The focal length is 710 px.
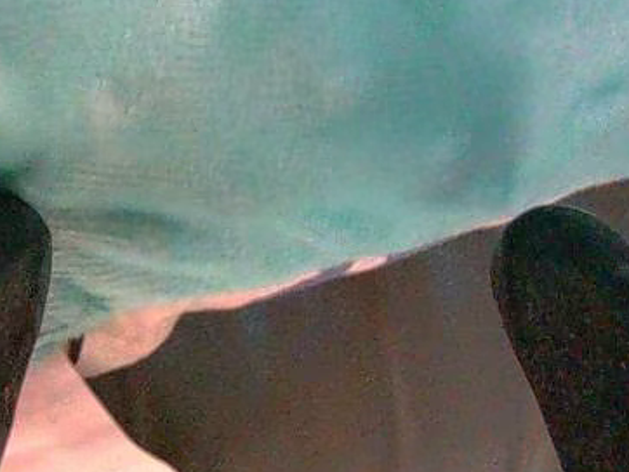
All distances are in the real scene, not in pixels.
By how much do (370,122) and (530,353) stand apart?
1.58 inches

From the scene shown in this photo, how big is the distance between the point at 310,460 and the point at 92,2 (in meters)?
0.11

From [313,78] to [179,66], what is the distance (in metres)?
0.02

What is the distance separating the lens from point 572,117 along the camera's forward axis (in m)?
0.13

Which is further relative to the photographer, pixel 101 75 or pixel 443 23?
pixel 443 23

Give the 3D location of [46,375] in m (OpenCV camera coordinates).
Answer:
(-0.047, 0.025, 0.121)

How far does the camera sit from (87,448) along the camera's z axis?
0.13 m

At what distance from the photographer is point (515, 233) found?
0.10m

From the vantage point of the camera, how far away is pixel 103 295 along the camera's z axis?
114 mm

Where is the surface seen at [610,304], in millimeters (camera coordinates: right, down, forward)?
(32, 7, 82)

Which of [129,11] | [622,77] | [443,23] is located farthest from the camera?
[622,77]

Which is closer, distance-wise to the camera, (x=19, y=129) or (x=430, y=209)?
(x=19, y=129)

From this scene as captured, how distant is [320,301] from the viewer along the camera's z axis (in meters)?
0.14

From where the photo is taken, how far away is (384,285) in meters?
0.14

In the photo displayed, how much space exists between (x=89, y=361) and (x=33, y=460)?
0.77 inches

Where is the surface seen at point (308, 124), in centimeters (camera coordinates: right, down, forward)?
(-0.1, -1.7, 10.5)

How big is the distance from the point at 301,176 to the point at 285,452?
2.62 inches

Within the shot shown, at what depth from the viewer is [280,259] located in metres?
0.13

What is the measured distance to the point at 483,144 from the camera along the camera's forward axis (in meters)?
0.13

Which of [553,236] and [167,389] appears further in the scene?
[167,389]

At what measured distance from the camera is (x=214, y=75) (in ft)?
0.30

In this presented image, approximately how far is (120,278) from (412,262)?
0.06m

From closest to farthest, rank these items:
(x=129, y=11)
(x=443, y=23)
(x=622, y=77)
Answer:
(x=129, y=11) < (x=443, y=23) < (x=622, y=77)
